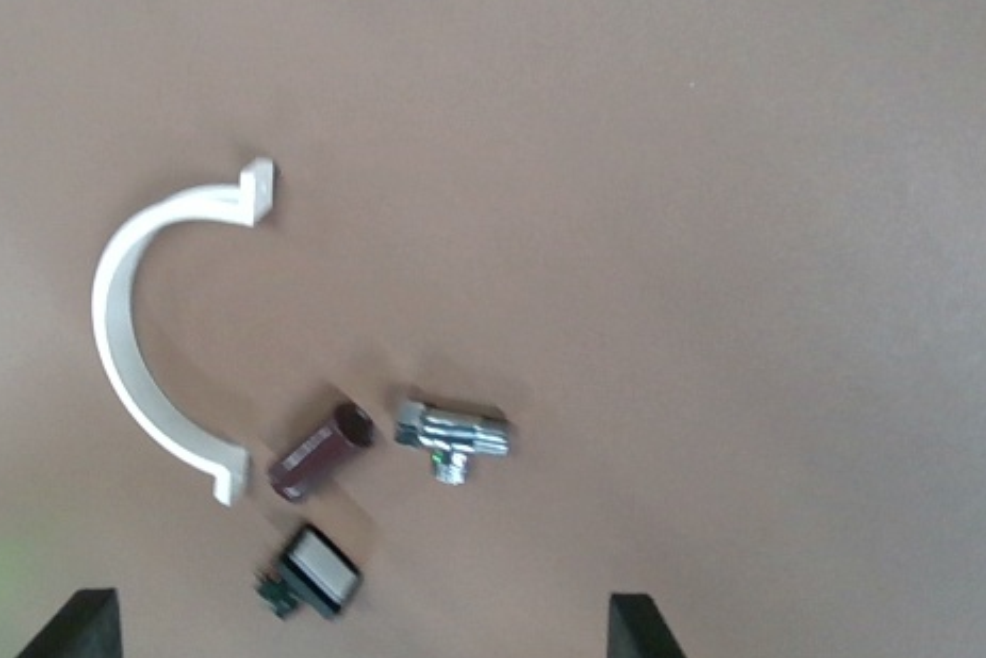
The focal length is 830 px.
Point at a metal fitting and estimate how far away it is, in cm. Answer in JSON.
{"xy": [458, 435], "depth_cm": 42.8}
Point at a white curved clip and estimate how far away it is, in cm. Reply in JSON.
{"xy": [235, 205], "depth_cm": 41.0}
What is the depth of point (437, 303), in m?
0.423
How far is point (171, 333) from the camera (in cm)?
47.4
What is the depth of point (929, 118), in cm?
33.4
